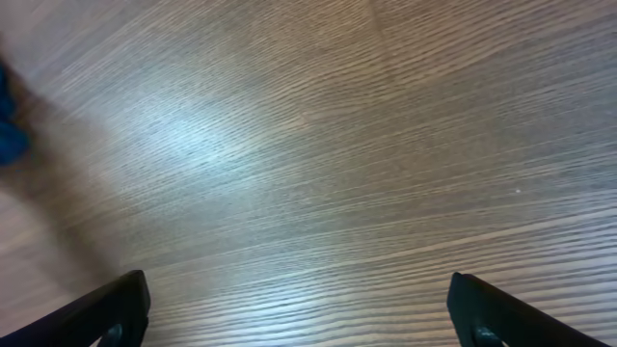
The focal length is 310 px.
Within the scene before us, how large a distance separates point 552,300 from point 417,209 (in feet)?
0.38

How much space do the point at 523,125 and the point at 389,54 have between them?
102 millimetres

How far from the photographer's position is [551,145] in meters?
0.21

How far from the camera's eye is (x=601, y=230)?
8.17 inches

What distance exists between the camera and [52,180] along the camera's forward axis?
36.9 cm

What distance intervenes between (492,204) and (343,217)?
0.11m

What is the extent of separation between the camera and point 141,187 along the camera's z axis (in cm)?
32.7

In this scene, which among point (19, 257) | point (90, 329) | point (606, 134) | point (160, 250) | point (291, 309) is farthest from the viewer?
point (19, 257)

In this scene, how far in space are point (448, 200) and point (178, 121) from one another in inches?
9.63

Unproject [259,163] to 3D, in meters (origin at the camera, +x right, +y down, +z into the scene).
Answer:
(-0.040, -0.008, 0.276)

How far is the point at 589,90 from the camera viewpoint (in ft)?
0.64

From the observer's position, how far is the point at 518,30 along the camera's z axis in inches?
7.80

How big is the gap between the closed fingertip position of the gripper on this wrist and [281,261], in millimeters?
204

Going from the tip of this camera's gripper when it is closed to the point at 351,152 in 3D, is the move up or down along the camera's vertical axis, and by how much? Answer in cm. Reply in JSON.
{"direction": "up", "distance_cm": 5.1}

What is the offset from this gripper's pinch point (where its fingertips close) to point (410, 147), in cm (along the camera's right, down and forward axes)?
(7.9, -5.3, 14.0)

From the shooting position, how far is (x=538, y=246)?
0.22 metres

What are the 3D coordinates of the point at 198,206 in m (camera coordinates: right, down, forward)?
(-0.106, 0.034, 0.309)

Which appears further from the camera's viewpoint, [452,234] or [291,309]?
[291,309]

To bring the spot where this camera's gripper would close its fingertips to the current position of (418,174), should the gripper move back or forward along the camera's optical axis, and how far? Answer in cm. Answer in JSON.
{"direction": "forward", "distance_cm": 14.2}

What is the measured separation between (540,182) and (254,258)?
0.787 ft

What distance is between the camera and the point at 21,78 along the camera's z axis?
1.143 ft

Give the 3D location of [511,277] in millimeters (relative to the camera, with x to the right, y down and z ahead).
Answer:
(154, 78, 232)

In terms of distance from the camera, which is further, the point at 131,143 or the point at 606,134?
the point at 131,143

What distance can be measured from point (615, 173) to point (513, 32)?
4.38 inches

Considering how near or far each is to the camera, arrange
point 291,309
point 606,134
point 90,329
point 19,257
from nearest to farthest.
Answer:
point 90,329, point 606,134, point 291,309, point 19,257

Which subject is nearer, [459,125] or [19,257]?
[459,125]

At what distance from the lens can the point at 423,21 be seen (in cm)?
21.4
